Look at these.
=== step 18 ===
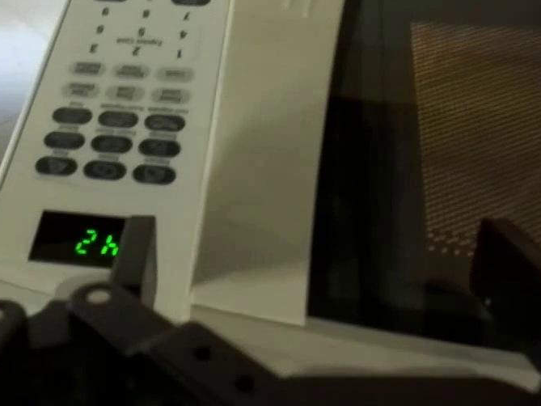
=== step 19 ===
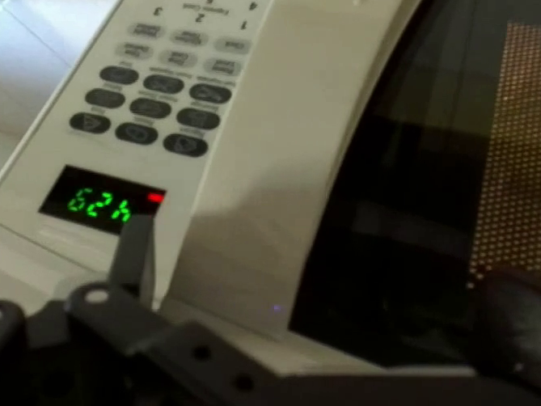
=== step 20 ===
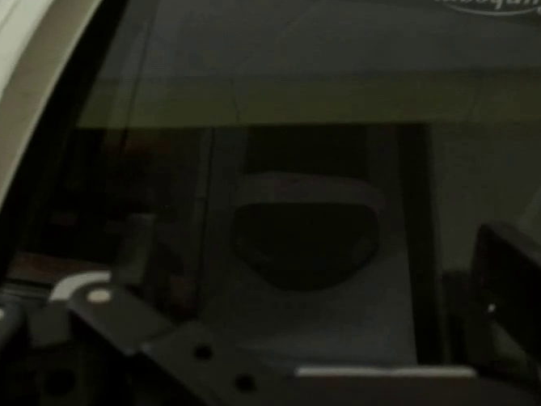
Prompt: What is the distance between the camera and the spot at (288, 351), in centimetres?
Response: The spot at (288, 351) sits about 16.8 cm away.

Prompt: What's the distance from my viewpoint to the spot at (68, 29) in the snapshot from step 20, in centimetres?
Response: It's about 18.6 cm away.

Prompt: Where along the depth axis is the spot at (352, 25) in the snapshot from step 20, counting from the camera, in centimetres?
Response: 21.8 cm.

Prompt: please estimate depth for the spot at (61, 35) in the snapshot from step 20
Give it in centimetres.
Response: Around 18.3 cm.

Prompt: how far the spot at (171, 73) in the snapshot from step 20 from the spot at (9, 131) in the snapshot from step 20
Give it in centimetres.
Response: roughly 6.5 cm

